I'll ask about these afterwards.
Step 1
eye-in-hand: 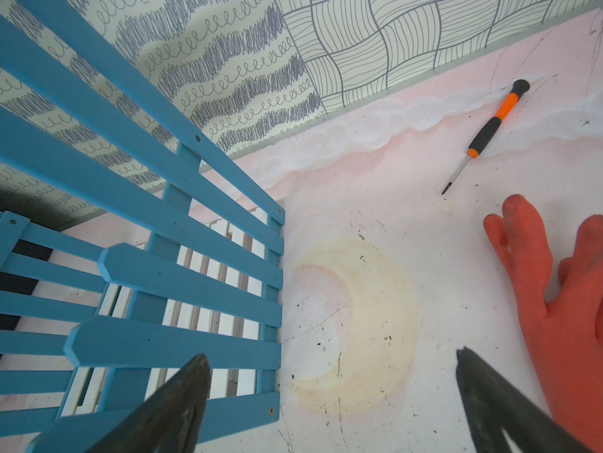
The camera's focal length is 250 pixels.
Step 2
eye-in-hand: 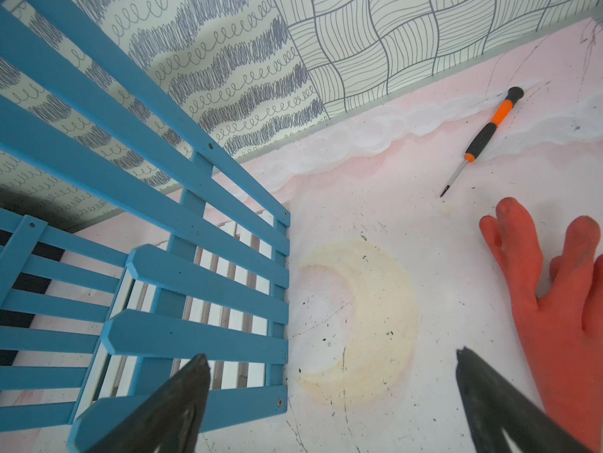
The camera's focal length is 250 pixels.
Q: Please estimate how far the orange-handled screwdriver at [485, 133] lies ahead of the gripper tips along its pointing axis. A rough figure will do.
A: 22 cm in the pointing direction.
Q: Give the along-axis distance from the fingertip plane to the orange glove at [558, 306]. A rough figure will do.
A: 7 cm.
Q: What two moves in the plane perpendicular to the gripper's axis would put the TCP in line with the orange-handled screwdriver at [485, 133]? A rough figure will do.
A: Move 16 cm to the right and 5 cm up to align with the orange-handled screwdriver at [485, 133].
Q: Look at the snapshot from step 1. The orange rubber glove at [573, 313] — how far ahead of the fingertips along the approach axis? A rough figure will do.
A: Estimated 6 cm.
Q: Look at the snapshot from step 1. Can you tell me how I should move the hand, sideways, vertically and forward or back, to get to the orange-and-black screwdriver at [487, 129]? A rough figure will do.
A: 16 cm to the right, 5 cm up and 21 cm forward to reach the orange-and-black screwdriver at [487, 129].
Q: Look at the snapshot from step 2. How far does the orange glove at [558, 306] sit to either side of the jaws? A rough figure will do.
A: Roughly 16 cm to the right.
